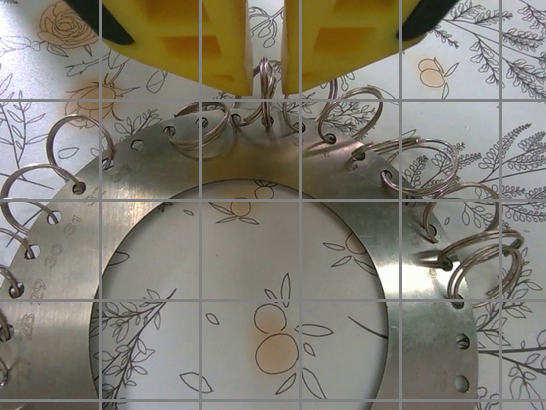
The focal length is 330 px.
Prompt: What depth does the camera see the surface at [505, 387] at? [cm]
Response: 9.7 centimetres, roughly.

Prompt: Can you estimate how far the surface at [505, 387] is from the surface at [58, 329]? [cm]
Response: It comes to 13.3 centimetres.

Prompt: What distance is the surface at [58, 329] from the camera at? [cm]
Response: 9.7 centimetres.

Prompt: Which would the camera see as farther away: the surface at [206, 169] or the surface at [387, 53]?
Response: The surface at [206, 169] sits farther back.

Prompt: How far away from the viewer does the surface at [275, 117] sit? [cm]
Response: Approximately 12.0 centimetres.

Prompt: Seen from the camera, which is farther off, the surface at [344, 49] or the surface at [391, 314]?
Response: That's the surface at [391, 314].

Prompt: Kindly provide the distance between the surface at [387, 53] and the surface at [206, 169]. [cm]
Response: I'd say 6.6 centimetres.

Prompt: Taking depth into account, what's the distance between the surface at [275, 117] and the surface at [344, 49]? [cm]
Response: About 5.1 centimetres, straight-line.

